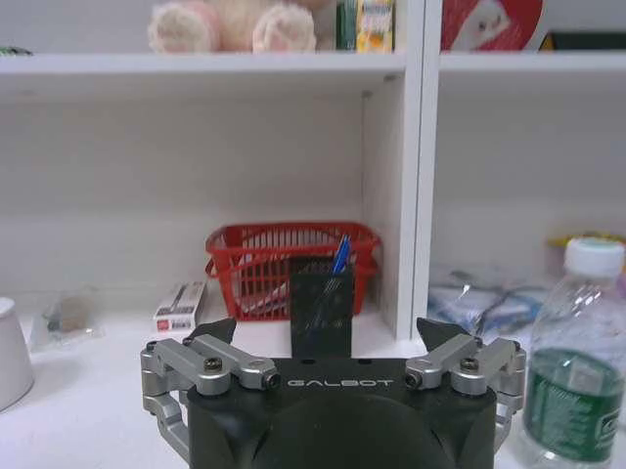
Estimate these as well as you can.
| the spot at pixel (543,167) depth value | 70 centimeters. |
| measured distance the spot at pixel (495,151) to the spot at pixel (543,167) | 10 centimeters. |
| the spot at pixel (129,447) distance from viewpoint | 32 centimeters. |
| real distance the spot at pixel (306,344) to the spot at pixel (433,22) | 38 centimeters. |
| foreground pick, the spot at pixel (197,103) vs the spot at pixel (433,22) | The spot at pixel (433,22). |
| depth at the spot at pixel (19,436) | 34 centimeters. |
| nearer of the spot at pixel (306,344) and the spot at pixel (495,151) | The spot at pixel (306,344). |
